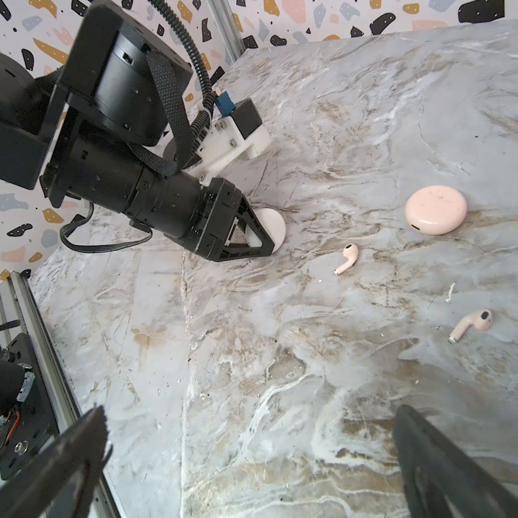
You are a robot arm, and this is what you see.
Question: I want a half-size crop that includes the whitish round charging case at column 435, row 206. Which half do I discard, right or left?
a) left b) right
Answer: a

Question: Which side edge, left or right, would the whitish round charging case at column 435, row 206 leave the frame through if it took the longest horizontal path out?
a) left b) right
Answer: a

